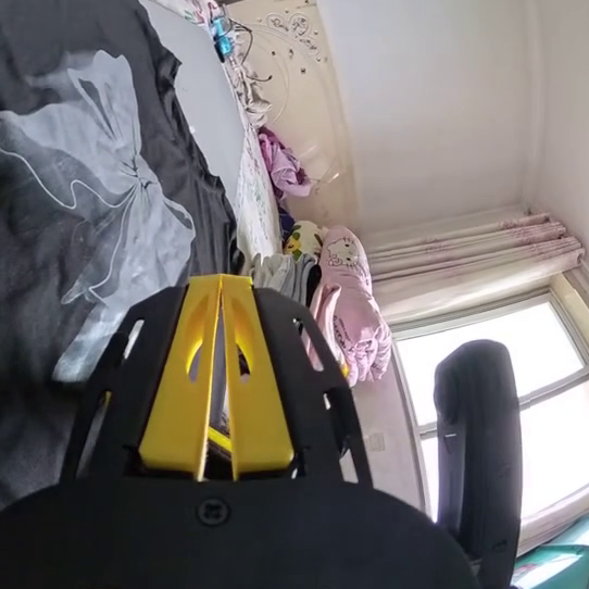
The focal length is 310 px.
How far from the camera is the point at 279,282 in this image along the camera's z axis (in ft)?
2.519

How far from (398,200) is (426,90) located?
966 millimetres

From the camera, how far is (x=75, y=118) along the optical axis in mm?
167

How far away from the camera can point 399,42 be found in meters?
1.690

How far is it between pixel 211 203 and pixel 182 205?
133mm

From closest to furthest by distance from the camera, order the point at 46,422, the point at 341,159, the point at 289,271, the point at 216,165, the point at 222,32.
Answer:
1. the point at 46,422
2. the point at 216,165
3. the point at 289,271
4. the point at 222,32
5. the point at 341,159

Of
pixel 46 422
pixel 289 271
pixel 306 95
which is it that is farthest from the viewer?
pixel 306 95

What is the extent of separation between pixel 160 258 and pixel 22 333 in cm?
18.4

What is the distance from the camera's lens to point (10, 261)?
10.7 centimetres

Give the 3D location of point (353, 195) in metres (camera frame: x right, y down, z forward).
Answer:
(0.525, -0.824, 2.519)

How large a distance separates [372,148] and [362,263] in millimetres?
1059

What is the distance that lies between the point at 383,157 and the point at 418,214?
2.292 feet

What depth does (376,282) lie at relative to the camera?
234.6cm

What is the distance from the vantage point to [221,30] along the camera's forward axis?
3.636 feet

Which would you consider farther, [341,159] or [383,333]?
[341,159]

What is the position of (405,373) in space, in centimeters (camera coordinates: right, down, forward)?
(81.9, 56.5, 215.1)

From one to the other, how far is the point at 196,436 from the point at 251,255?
2.560 feet

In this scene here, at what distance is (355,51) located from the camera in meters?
1.718

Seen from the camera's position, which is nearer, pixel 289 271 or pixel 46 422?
pixel 46 422

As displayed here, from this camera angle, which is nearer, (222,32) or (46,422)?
(46,422)

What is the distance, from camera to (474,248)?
231.4 centimetres

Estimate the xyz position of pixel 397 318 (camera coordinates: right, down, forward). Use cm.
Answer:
(77.9, 18.7, 228.3)

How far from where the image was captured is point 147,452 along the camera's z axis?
58 millimetres
